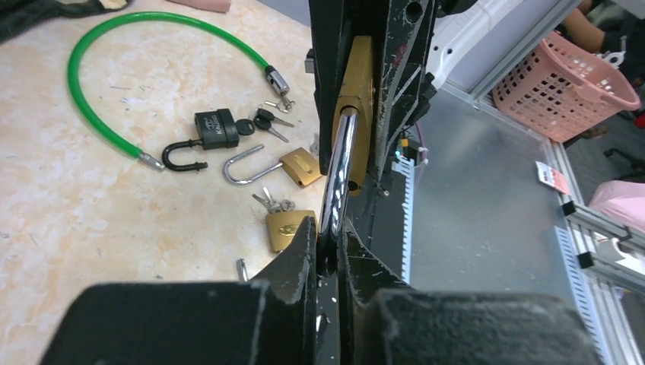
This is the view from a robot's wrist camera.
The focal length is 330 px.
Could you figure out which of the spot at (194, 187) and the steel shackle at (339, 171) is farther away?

The spot at (194, 187).

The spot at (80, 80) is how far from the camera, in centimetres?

About 42.8 cm.

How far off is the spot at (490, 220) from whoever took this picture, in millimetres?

About 601 mm.

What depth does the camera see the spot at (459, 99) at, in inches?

About 31.6 in.

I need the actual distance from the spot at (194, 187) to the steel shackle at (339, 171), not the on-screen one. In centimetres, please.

About 32.7 cm.

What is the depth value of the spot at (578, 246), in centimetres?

About 67.0 cm.

